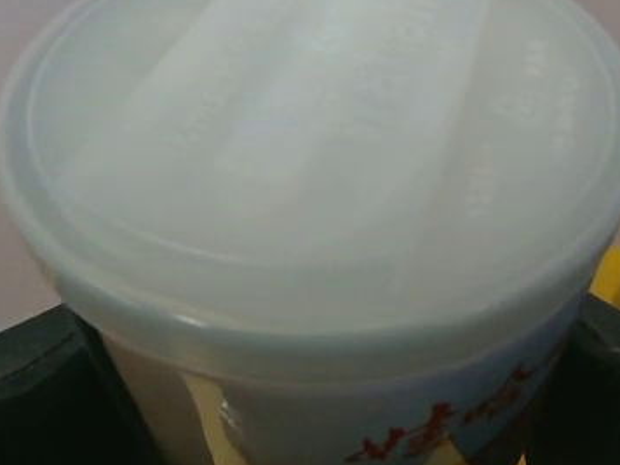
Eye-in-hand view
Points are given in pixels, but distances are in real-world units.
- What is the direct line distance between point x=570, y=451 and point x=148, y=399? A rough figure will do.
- 6 centimetres
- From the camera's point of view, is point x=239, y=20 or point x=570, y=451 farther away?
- Point x=570, y=451
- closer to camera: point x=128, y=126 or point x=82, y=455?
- Point x=128, y=126
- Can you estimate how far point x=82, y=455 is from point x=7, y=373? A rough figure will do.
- 2 centimetres
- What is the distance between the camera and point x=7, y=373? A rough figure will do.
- 9 centimetres
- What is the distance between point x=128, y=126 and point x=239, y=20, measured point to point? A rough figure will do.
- 2 centimetres
